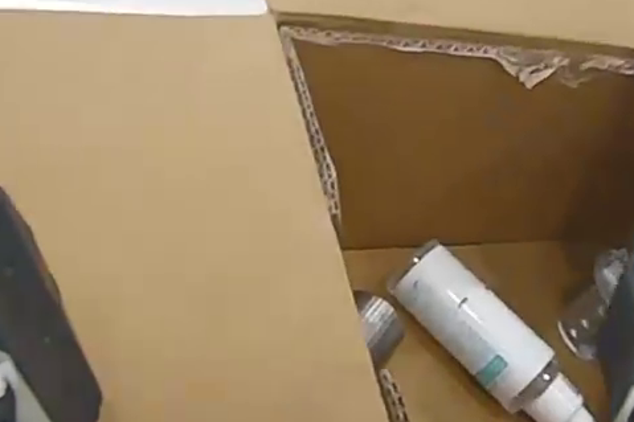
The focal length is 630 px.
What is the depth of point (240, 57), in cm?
22.7
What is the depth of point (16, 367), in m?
0.085
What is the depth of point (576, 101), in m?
0.324
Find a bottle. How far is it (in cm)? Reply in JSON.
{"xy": [483, 336], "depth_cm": 32.3}
